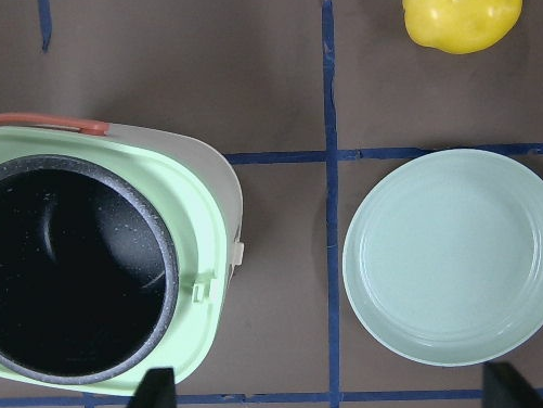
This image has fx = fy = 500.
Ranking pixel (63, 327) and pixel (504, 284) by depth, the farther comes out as pixel (504, 284).
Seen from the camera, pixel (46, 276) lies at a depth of 39 centimetres.
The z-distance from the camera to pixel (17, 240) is 37 centimetres.
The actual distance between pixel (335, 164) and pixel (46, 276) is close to 25 centimetres.
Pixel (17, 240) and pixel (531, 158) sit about 43 centimetres from each other.
